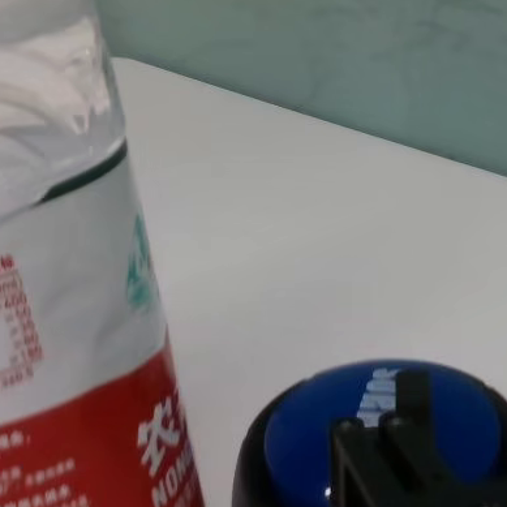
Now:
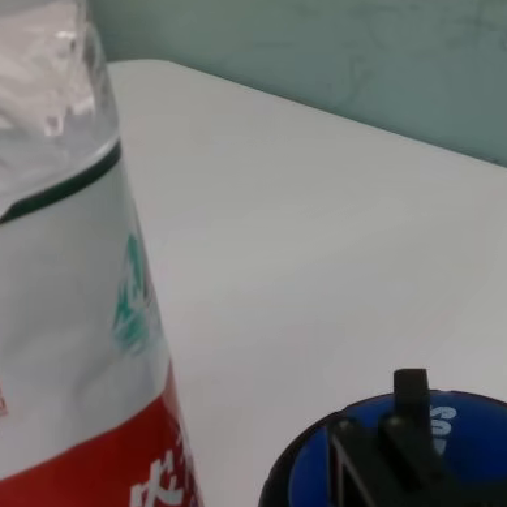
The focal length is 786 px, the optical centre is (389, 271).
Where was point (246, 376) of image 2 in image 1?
[221, 354]
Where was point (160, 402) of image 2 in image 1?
[161, 356]
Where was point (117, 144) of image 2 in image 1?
[125, 139]
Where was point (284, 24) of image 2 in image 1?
[247, 25]
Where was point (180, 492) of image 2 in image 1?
[177, 433]
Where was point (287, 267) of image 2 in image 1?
[256, 256]
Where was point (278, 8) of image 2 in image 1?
[241, 10]
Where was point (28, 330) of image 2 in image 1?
[60, 289]
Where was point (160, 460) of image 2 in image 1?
[162, 404]
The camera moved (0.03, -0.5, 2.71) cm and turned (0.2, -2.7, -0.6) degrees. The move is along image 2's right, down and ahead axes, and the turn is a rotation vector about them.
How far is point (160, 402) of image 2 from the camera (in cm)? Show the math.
In image 1: (161, 356)
Lens distortion: small
Corrected for the turn = (161, 356) rotated by (-0.2, 2.7, 0.6) degrees = (200, 356)
Disparity in y = 356 - 402 = -46 px
Pixels from centre = 356 - 271 = 85 px
Depth = (focal length · move down - pixels from centre · move ahead) / disparity = (786 · (-0.5) - 85 · 2.71) / (-46) = (-393 - 230.35) / (-46) = -623.35 / (-46) = 13.6 cm
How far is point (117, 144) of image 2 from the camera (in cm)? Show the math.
In image 1: (125, 139)
Lens distortion: small
Corrected for the turn = (125, 139) rotated by (-0.2, 2.7, 0.6) degrees = (167, 141)
Disparity in x = 167 - 117 = 50 px
Pixels from centre = 167 - 389 = -222 px
Depth = (focal length · move right - pixels from centre · move ahead) / disparity = (786 · 0.03 - (-222) · 2.71) / 50 = (23.58 - (-601.62)) / 50 = 625.2 / 50 = 12.5 cm
